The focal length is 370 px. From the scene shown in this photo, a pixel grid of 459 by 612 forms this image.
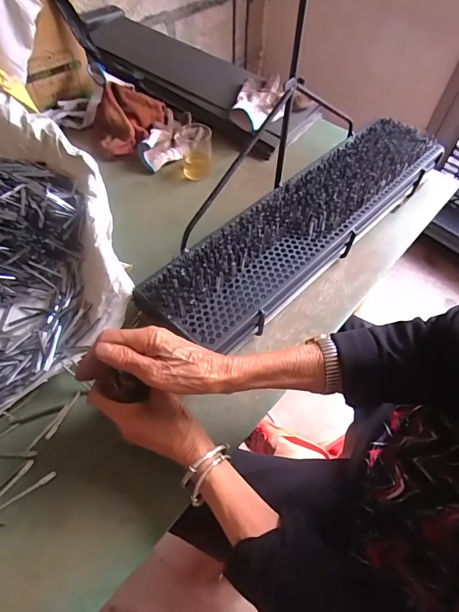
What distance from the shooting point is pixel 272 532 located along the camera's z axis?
1.060 ft

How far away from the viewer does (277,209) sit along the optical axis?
556 millimetres

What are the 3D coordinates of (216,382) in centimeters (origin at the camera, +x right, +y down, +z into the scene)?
(-1.3, 7.4, 35.7)

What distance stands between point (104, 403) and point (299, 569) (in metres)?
0.242

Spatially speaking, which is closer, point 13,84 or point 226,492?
point 226,492

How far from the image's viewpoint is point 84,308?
52.2 centimetres

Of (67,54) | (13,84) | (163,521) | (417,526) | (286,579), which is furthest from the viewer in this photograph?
(67,54)

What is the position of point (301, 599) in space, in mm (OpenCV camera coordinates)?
(58, 235, 286)

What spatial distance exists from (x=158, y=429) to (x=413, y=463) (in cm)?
26.5

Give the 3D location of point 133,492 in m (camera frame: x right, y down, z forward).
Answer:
(-0.107, 0.208, 0.406)

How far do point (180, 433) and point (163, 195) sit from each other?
18.61 inches

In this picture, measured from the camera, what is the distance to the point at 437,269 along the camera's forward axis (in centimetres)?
133.7

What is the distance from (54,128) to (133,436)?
574 millimetres

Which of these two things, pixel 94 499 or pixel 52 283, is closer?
pixel 94 499

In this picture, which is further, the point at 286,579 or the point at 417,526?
the point at 417,526

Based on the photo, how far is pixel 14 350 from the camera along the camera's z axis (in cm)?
50.2

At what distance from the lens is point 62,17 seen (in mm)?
722

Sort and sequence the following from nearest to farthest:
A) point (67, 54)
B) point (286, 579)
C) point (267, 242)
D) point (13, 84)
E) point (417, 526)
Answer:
point (286, 579) < point (417, 526) < point (267, 242) < point (13, 84) < point (67, 54)

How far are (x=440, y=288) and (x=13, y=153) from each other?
51.76 inches

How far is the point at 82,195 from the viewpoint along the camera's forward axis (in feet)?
2.173

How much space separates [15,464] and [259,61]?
1.957 metres

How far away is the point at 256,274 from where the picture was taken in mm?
506

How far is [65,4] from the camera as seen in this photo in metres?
0.702
